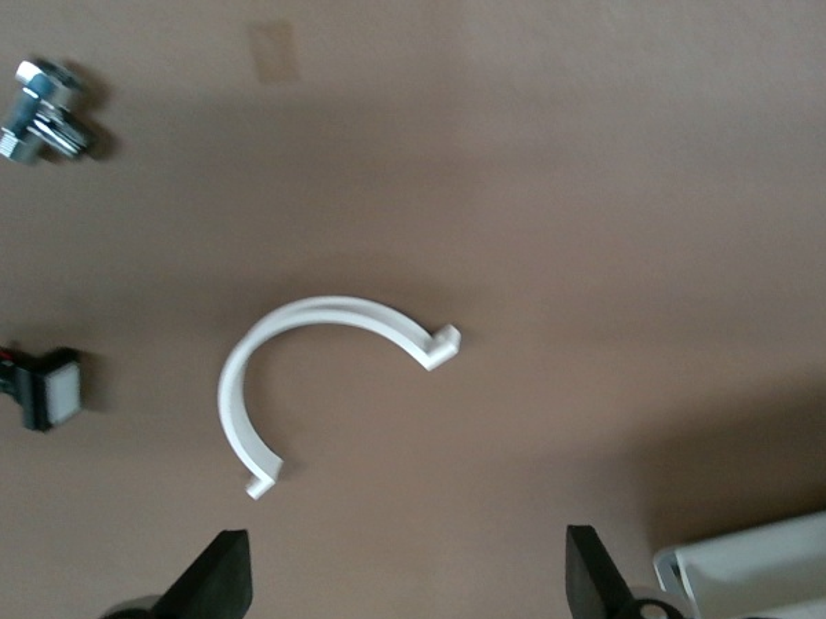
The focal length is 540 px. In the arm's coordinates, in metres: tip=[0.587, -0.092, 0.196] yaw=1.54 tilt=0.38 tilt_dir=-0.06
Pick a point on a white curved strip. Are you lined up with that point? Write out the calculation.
White curved strip: at (340, 310)
Going straight down, the gripper lands at: (430, 290)
Gap right in the image: about -0.057 m
Gap up in the image: about -0.009 m
Image right, in the arm's axes = (cos(yaw), sin(yaw)) = (cos(1.54), sin(1.54)) = (0.031, 1.000)
Image up, in the arm's axes = (-sin(yaw), cos(yaw)) = (-1.000, 0.031)
Move = gap right * image right + gap up * image up = -0.057 * (0.031, 1.000) + (-0.009) * (-1.000, 0.031) = (0.007, -0.057) m
New position = tip + move = (0.587, -0.092) + (0.007, -0.057) = (0.594, -0.149) m
Length of the move = sqrt(0.007^2 + (-0.057)^2) = 0.057 m
Lined up (within 0.02 m)? 0.057 >= 0.02, so no
